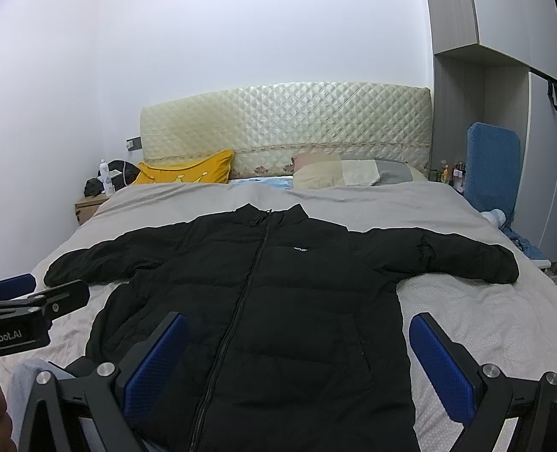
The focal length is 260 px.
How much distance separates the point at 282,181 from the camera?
126.8 cm

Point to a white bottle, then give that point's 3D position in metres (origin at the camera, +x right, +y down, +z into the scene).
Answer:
(105, 176), at (-1.014, -0.302, 1.275)

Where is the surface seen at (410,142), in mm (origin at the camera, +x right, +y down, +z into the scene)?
(715, -470, 1257)

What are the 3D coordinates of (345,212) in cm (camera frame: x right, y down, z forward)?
(21.8, -4.5, 83.9)

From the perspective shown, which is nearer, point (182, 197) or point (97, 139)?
point (182, 197)

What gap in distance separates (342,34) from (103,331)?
1611 millimetres

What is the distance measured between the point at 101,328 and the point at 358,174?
108.2 centimetres

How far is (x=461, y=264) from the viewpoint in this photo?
1.501 ft

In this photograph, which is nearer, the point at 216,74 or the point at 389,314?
the point at 389,314

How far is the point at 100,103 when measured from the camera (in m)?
1.445

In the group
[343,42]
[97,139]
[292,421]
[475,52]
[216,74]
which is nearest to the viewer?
[292,421]

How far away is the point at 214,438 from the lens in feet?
0.717

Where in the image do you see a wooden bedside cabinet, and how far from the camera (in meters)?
(88, 207), 1.342 meters

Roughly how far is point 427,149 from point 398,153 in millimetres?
183

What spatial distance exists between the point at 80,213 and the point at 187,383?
1621 millimetres

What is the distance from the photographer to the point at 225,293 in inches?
18.80

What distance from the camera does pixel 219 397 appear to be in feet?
0.898

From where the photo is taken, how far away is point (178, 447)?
0.671 feet

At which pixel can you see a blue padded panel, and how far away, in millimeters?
[492, 167], 862 millimeters

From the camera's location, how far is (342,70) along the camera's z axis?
1230 millimetres
